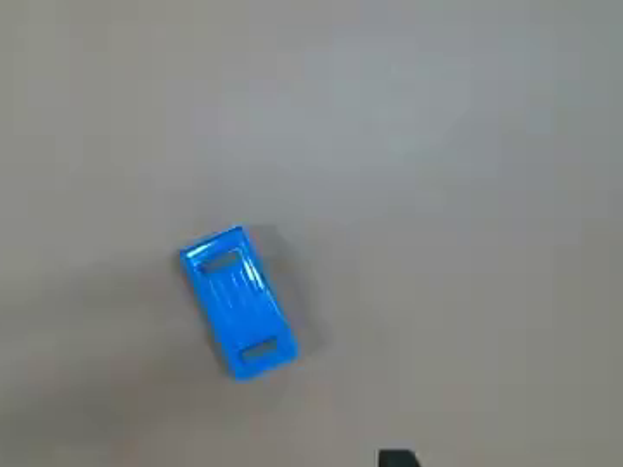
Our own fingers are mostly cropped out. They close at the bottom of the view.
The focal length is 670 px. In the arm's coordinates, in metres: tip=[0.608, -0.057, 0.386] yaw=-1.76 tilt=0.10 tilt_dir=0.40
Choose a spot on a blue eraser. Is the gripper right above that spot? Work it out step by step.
Blue eraser: pixel (224, 268)
Where the gripper would land: (240, 280)
Gap right in the image ≈ -0.012 m
Gap up in the image ≈ 0.008 m
Image right, in the arm's axes = (cos(yaw), sin(yaw)) = (cos(-1.76), sin(-1.76)) = (-0.188, -0.982)
Image up, in the arm's axes = (-sin(yaw), cos(yaw)) = (0.982, -0.188)
Move = gap right * image right + gap up * image up = -0.012 * (-0.188, -0.982) + 0.008 * (0.982, -0.188) = (0.010, 0.010) m
Goal = tip + move = (0.608, -0.057) + (0.010, 0.010) = (0.618, -0.047) m
Length of the move = sqrt(0.010^2 + 0.010^2) = 0.014 m
Lined up (within 0.02 m)? 0.014 < 0.02, so yes
